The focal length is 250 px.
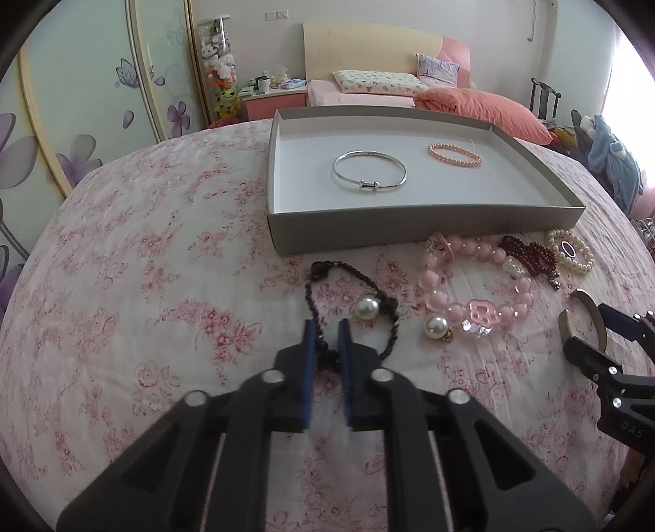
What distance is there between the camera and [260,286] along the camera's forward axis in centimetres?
14.8

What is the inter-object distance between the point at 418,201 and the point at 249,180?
0.153 meters

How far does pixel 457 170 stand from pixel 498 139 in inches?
6.17

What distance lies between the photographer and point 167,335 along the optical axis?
0.126 m

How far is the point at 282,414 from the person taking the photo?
0.212 feet

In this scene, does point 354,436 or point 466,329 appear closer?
point 354,436

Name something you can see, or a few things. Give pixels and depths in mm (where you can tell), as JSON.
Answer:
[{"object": "small pink bead bracelet", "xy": [431, 150]}, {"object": "black bead bracelet", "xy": [357, 279]}, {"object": "grey tray", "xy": [409, 233], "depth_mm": 157}, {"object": "thin silver bangle", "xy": [364, 186]}]

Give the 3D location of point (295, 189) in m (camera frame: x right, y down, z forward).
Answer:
(-0.026, -0.065, 0.204)

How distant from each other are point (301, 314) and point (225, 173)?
178mm

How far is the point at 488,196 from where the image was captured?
20.7 centimetres

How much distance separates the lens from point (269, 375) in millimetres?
77

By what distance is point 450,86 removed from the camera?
149.9cm

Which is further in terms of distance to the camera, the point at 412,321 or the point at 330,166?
the point at 330,166

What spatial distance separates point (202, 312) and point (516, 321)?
7.83 inches

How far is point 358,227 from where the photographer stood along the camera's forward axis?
0.147m

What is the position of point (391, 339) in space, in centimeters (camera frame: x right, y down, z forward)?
(3.4, 3.8, 12.5)

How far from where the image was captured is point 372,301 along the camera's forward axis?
0.435 feet

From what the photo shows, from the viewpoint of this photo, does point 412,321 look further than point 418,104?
No
